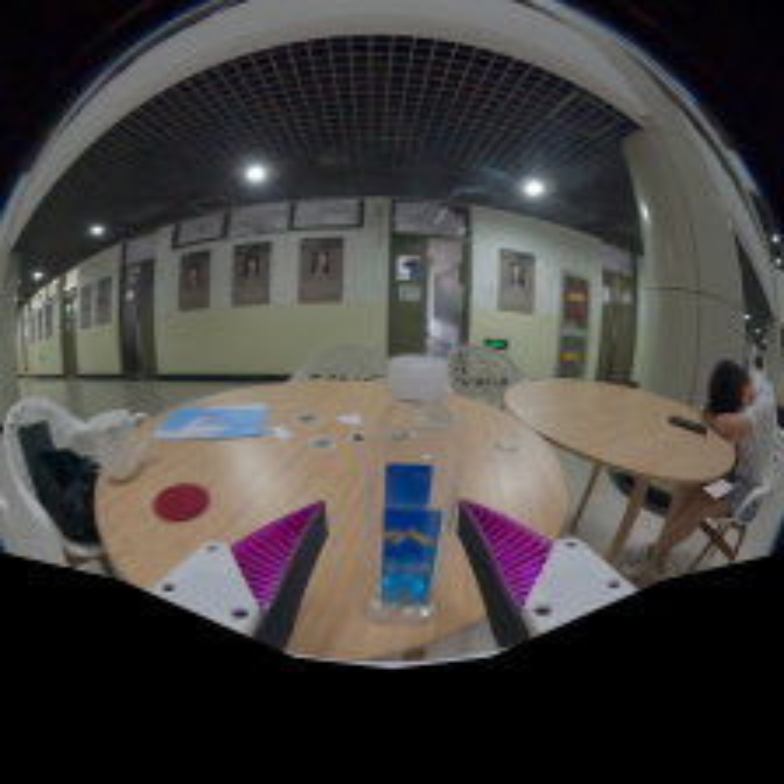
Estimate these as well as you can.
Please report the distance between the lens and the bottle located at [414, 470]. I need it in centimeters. 17.0
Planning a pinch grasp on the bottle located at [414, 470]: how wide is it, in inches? 2.0
